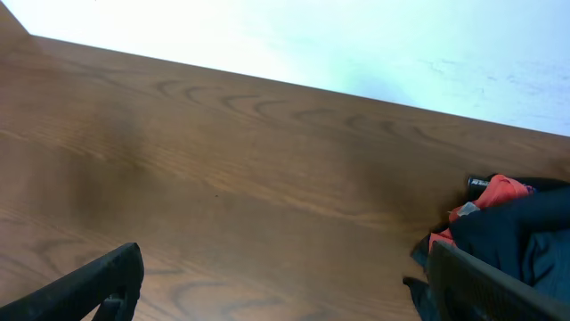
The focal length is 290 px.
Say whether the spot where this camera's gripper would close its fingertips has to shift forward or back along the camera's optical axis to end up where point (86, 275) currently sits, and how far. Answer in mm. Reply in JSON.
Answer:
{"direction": "back", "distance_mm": 25}

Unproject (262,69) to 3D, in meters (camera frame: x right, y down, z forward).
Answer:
(-0.055, -0.244, 0.792)

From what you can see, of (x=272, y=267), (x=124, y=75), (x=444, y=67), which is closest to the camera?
(x=272, y=267)

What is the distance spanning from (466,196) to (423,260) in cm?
19.0

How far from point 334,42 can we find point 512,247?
0.52 metres

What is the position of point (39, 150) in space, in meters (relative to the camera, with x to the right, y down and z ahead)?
(-0.596, -0.022, 0.703)

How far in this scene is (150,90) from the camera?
0.80 metres

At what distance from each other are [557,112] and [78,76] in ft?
4.07

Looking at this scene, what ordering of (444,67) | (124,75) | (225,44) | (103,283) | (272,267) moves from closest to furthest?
(103,283) < (272,267) < (444,67) < (225,44) < (124,75)

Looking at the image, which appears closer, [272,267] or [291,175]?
[272,267]

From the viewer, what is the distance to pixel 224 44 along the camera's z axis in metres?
0.75

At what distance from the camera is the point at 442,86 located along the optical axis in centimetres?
67.9

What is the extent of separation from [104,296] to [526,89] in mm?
828

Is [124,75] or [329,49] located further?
[124,75]

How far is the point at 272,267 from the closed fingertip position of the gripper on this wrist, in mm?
498

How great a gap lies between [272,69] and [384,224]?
0.48 m

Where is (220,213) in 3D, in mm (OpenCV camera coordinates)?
(-132, 116, 617)

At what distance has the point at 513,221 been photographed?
0.47 meters

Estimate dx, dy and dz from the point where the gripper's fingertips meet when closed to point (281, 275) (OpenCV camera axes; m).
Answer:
(0.000, 0.187, 0.458)

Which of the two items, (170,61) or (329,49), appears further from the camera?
(170,61)

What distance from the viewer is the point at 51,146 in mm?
709

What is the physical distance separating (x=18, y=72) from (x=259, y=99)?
2.375 feet

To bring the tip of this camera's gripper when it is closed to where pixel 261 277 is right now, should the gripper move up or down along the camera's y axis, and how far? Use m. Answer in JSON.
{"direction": "down", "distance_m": 0.192}

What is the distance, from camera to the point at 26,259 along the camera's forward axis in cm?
57.3

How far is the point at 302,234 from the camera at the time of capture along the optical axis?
0.59 meters

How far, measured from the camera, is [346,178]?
0.65m

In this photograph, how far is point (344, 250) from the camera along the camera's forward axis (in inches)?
22.63
